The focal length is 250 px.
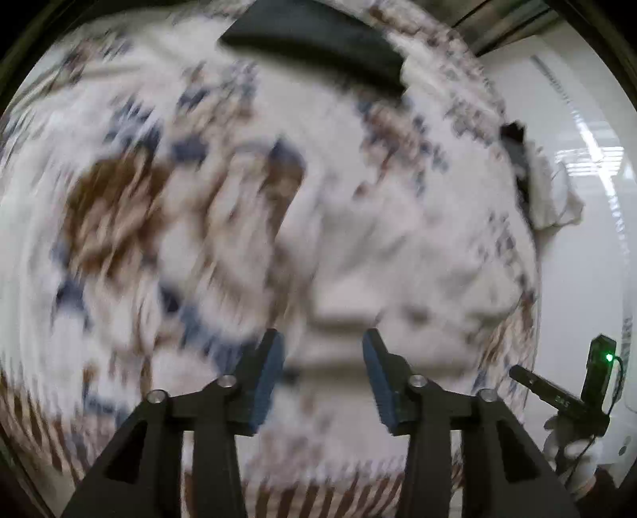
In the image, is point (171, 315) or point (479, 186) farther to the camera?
point (479, 186)

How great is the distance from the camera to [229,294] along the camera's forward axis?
0.21 metres

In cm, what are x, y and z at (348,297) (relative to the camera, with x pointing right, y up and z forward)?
(3.1, -3.1, 24.7)

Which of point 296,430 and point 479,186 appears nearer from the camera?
point 296,430

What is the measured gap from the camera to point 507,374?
1.154ft

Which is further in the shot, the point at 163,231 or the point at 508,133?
the point at 508,133

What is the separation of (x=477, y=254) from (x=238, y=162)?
384 mm

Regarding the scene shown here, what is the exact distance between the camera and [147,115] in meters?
0.18

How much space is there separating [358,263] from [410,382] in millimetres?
191

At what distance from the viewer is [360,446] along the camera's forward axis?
0.23m

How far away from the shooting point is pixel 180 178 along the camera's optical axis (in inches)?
7.87

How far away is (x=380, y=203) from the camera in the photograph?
285 mm

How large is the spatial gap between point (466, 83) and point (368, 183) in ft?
1.97

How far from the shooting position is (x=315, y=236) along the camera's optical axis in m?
0.25

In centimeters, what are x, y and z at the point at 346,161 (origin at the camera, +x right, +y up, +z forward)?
(3.4, 13.0, 27.8)

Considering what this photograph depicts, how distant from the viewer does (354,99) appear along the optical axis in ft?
0.99

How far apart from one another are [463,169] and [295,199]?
342mm
